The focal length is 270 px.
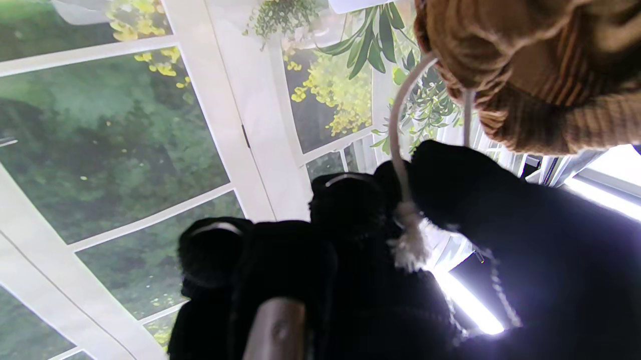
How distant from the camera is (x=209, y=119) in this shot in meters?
0.383

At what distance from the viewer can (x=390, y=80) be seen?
545mm

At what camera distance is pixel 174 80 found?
1.113 feet

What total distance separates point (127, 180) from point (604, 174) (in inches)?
135.99

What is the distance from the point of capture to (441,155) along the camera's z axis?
8.1 centimetres

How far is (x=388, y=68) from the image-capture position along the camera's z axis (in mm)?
527

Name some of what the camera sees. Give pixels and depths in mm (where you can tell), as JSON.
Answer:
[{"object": "white drawstring", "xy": [394, 139]}, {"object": "frayed knot", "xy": [411, 245], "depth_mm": 90}]

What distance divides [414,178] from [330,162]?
0.459 meters

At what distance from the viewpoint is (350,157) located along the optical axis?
0.571 m

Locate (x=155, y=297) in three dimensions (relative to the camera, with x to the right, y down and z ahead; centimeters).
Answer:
(-27.8, 19.5, 44.0)

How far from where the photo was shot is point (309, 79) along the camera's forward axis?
44.7cm

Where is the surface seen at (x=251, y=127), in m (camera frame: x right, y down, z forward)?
(-0.117, -0.078, 0.424)

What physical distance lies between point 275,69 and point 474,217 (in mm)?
396

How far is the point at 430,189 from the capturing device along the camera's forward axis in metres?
0.081

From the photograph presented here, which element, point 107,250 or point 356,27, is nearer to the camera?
point 107,250

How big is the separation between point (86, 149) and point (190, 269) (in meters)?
0.348

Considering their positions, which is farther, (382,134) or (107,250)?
(382,134)

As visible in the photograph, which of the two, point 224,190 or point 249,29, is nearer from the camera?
point 249,29
